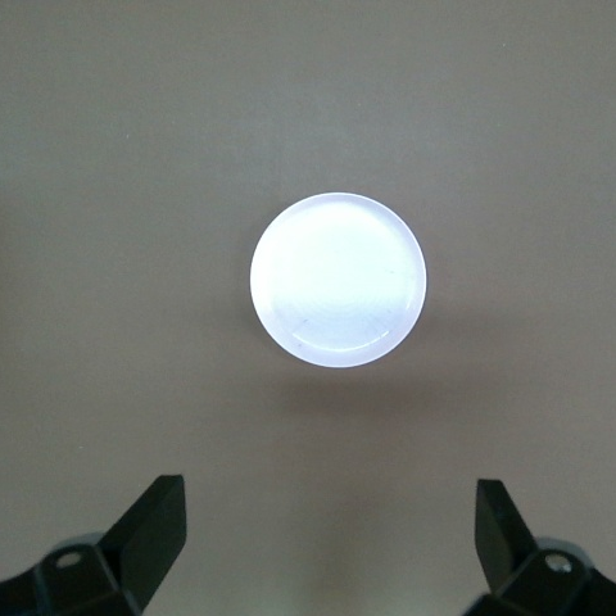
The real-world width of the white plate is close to 18.5 cm.
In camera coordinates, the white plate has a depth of 53.8 cm.
